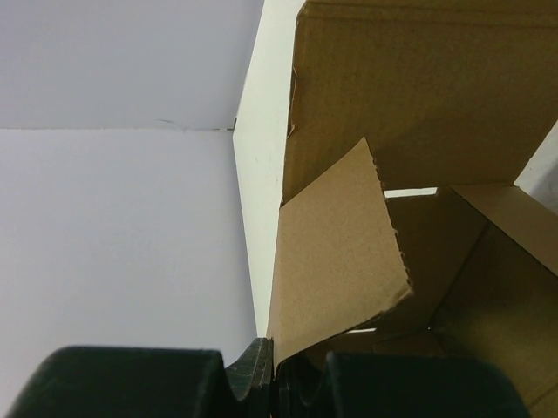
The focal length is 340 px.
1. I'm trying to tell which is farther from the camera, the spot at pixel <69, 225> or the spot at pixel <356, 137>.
Comparing the spot at pixel <69, 225> with the spot at pixel <356, 137>, the object at greater depth is the spot at pixel <69, 225>.
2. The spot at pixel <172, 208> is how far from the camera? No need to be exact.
The depth of the spot at pixel <172, 208> is 32 inches.
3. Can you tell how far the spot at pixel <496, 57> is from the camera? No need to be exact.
Looking through the camera, the spot at pixel <496, 57> is about 4 inches away.
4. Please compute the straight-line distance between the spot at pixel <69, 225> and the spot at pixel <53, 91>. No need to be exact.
The distance from the spot at pixel <69, 225> to the spot at pixel <53, 91> is 11 inches.
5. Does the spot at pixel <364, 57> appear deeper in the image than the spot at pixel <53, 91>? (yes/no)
no
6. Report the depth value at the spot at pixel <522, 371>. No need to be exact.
The camera sees the spot at pixel <522, 371> at a depth of 6 inches.
